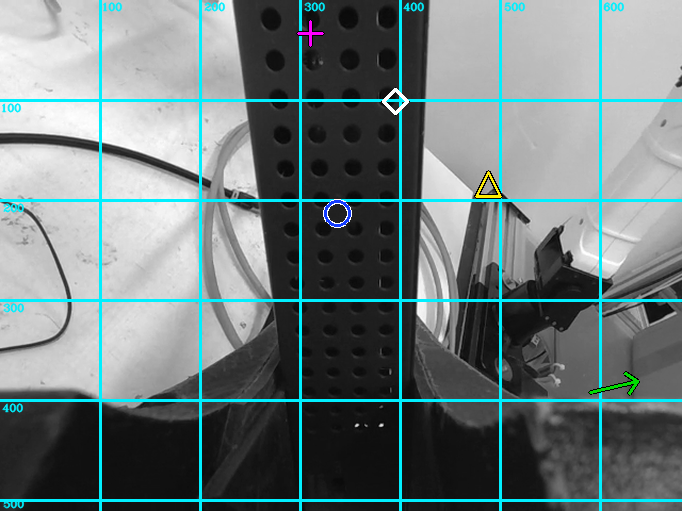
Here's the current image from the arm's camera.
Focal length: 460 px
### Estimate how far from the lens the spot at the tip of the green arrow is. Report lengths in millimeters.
Approx. 736 mm

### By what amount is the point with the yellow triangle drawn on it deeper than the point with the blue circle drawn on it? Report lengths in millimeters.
Approx. 725 mm

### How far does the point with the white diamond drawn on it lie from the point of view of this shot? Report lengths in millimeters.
Approx. 71 mm

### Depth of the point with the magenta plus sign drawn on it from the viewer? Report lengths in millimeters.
Approx. 67 mm

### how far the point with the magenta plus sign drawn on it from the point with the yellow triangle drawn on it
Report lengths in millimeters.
Approx. 790 mm

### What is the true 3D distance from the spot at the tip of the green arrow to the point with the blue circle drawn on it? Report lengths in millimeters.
Approx. 853 mm

